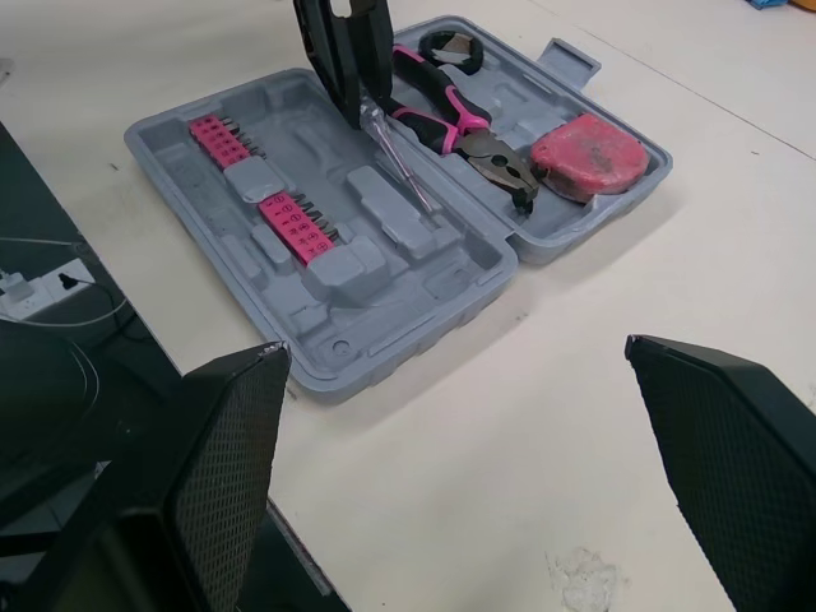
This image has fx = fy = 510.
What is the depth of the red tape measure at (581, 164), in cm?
31.1
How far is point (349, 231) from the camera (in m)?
0.26
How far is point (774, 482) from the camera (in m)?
0.06
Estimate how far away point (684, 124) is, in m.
0.35
